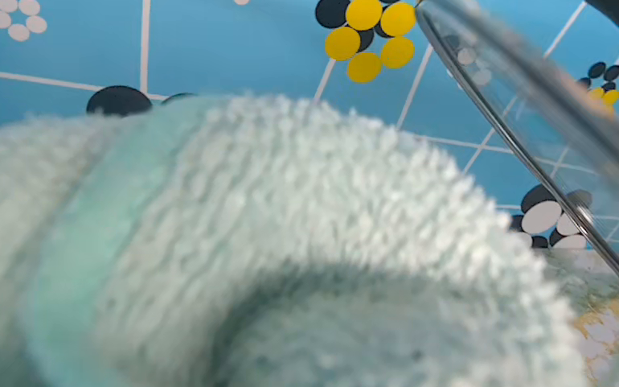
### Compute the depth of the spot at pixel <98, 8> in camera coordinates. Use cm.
Close to 41.2 cm.

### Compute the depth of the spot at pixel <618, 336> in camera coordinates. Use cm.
Close to 68.5 cm.

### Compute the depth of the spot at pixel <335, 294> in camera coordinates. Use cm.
Close to 6.6 cm.

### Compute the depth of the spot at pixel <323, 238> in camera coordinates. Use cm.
Close to 6.6 cm.

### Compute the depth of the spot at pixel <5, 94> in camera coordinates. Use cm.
Close to 45.1 cm.

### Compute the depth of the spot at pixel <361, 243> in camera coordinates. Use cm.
Close to 6.6 cm.

